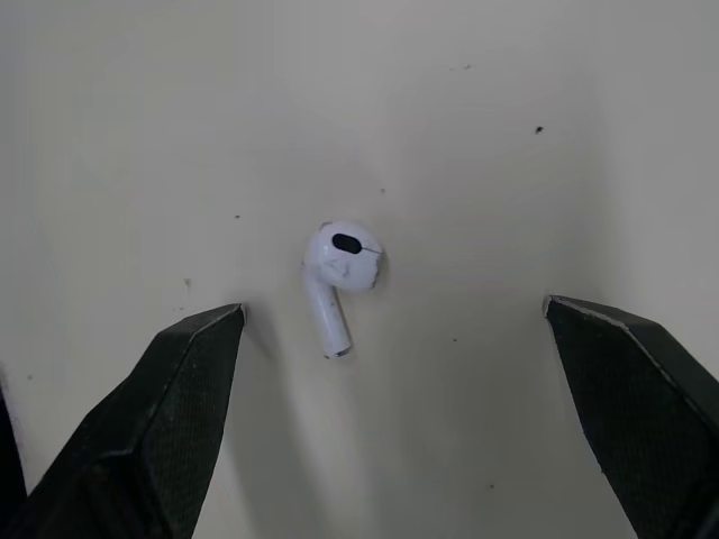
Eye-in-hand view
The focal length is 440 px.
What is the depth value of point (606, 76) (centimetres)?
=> Maybe 9.4 cm.
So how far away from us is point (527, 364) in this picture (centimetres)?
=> 10.2 cm.
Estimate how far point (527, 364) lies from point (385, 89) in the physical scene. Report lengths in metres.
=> I get 0.072 m.
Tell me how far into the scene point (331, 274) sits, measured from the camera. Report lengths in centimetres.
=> Roughly 9.5 cm.
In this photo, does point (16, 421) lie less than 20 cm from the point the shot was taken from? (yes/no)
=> yes
